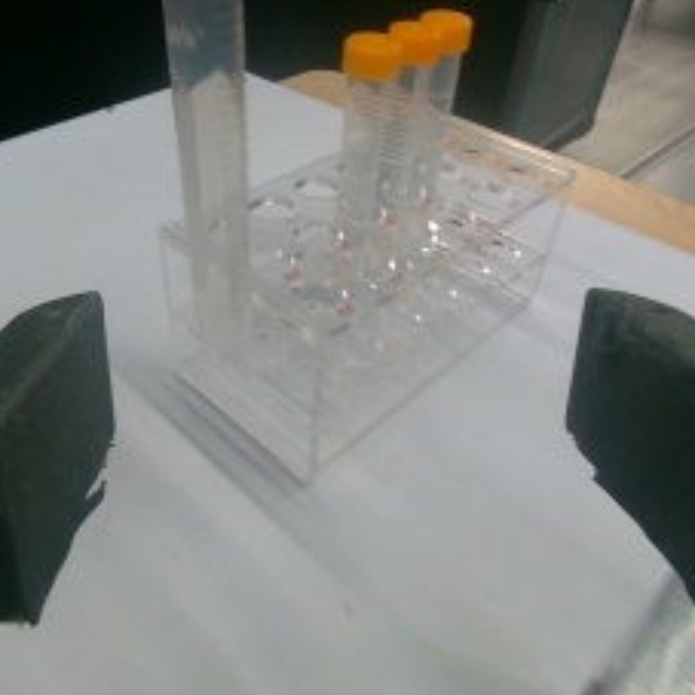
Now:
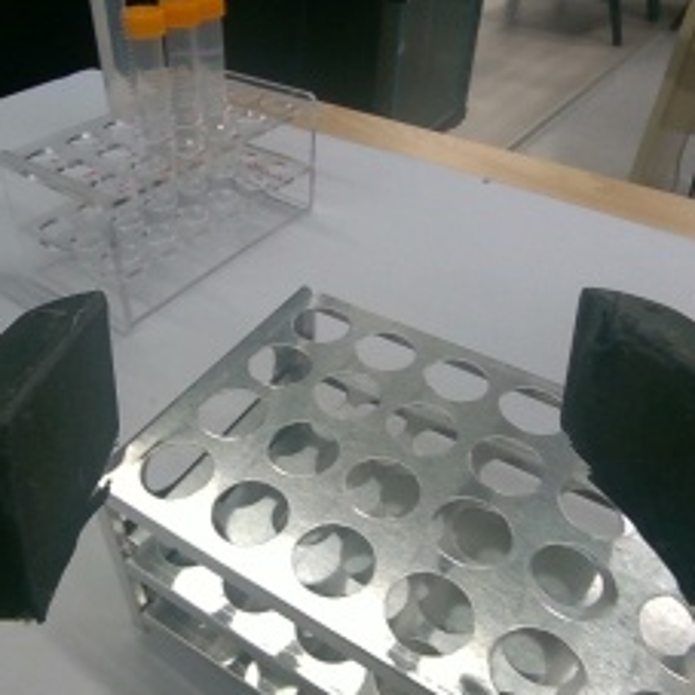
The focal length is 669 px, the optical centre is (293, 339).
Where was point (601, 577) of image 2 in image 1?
out of view
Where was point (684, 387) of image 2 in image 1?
on the gripper
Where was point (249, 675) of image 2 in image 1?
out of view
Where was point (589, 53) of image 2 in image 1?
out of view
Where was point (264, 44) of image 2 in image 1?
hidden
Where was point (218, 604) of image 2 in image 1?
out of view
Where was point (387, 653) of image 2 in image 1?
out of view
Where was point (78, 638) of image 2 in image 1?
out of view
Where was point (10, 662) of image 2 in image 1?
out of view
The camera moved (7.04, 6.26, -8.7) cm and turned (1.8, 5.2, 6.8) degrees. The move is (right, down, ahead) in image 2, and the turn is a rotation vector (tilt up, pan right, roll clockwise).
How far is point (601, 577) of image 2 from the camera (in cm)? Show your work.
Match in image 1: out of view, so can't triangulate
Estimated depth ≈ 14.8 cm
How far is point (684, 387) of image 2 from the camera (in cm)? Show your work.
Match in image 1: it moves with the camera, so can't triangulate
Estimated depth ≈ 8.0 cm
